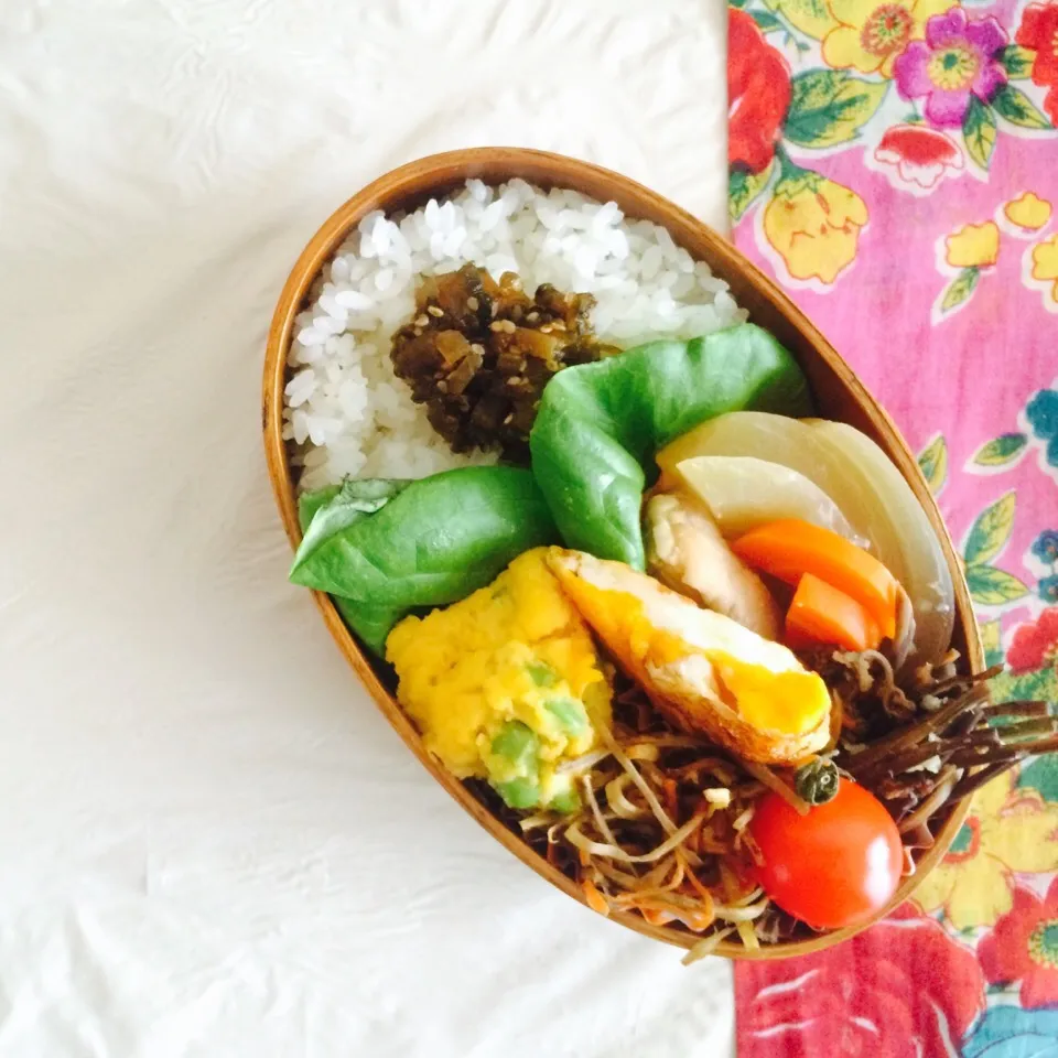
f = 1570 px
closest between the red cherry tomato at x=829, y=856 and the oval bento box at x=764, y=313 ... red cherry tomato
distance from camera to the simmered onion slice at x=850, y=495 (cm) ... 31.0
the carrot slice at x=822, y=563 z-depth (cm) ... 29.6
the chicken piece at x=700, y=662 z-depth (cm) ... 28.0
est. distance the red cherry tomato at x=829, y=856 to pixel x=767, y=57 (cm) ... 18.9
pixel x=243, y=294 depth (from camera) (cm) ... 34.0
